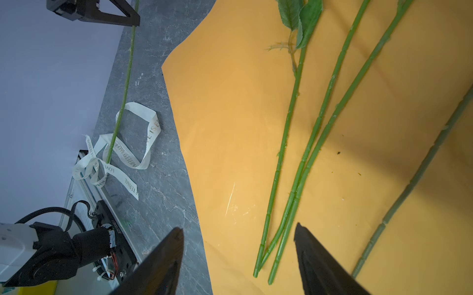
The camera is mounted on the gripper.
To approach the stem located at (411, 182) from its side facing away from the gripper, should you come in from the right or left, in the camera's view?

Right

If the stem located at (411, 182) were knocked straight sideways toward the closer of the photo's left and right edges, which edge would it head for, right or left?

Right

